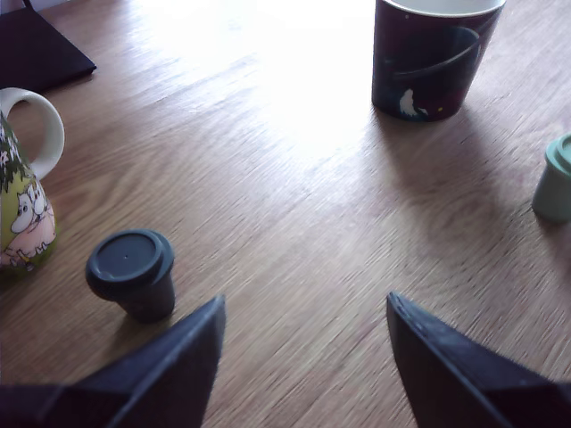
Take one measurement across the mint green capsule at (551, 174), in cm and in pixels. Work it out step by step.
Real size: about 4.6 cm
Endpoints: (551, 142), (551, 221)
Size in pixels = 221 - 142 = 79 px
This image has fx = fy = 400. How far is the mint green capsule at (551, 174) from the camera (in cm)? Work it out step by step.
Distance = focal length * real size / size in pixels = 400 * 4.6 / 79 = 23.3 cm
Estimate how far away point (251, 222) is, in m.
0.240
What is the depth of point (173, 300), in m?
0.200
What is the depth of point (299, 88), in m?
0.336
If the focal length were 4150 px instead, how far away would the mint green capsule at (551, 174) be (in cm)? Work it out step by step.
Distance = focal length * real size / size in pixels = 4150 * 4.6 / 79 = 241.6 cm
